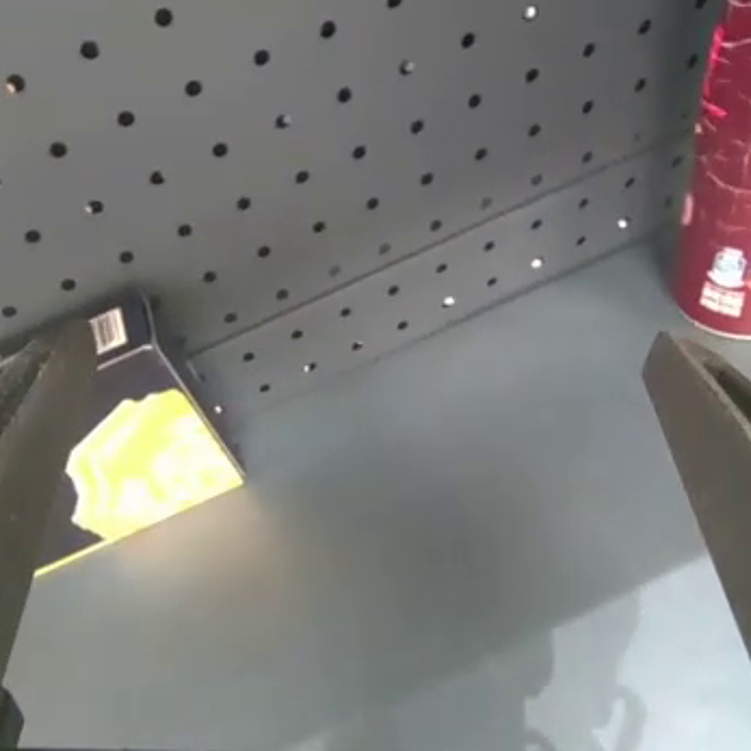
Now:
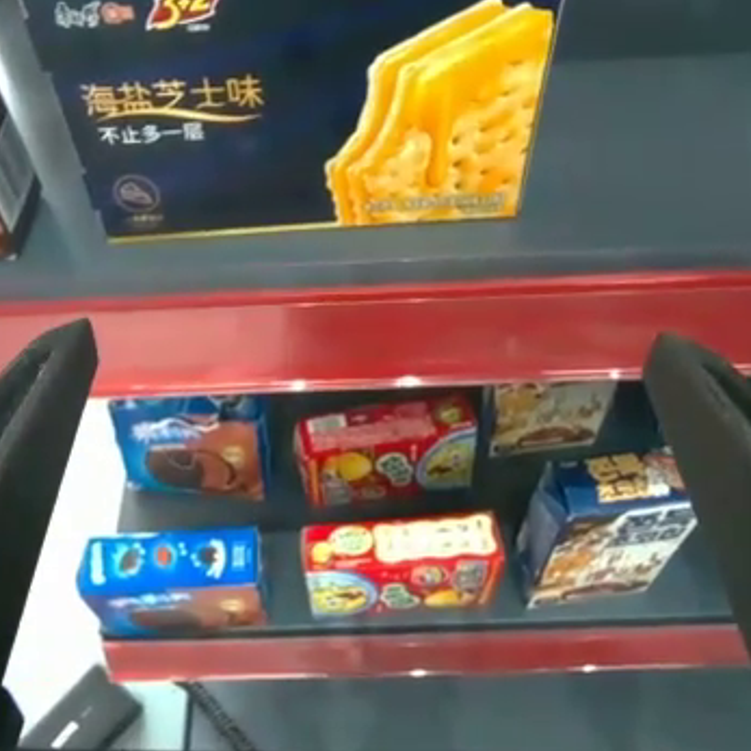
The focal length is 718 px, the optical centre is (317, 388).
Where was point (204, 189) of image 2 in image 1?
out of view
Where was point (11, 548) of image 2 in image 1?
on the gripper
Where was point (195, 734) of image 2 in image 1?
out of view
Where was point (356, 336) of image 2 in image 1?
out of view
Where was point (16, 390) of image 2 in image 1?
on the gripper
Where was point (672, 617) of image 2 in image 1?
out of view
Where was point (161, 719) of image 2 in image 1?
out of view
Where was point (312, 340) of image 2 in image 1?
out of view
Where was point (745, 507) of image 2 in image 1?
on the gripper
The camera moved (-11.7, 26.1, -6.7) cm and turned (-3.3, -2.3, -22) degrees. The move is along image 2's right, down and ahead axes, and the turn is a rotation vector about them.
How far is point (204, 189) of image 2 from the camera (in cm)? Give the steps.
In image 1: out of view, so can't triangulate
Depth by eye: about 24.8 cm
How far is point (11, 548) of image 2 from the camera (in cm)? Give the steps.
In image 1: it moves with the camera, so can't triangulate
Depth by eye: about 9.4 cm
